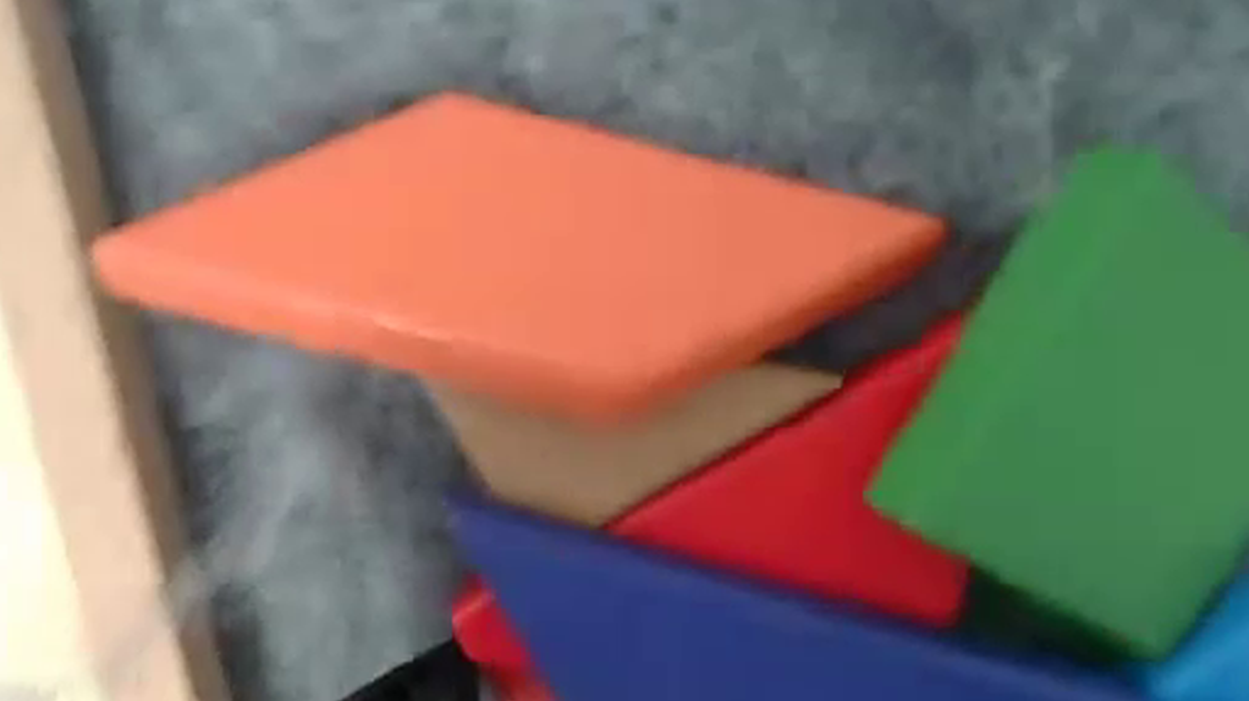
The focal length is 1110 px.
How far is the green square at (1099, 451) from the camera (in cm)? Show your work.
True size ~ 3.5 cm
Opposite edges: (1017, 584), (1235, 233)
Size in pixels = sqrt((1235 - 1017)**2 + (584 - 233)**2) = 413 px
Depth = focal length * true size / size in pixels = 1110 * 3.5 / 413 = 9.4 cm
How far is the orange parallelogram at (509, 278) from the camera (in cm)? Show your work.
True size ~ 2.7 cm
Opposite edges: (481, 393), (550, 119)
Size in pixels = sqrt((550 - 481)**2 + (393 - 119)**2) = 283 px
Depth = focal length * true size / size in pixels = 1110 * 2.7 / 283 = 10.6 cm
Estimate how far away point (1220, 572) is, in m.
0.10
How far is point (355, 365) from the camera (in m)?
0.12
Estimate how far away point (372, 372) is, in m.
0.12
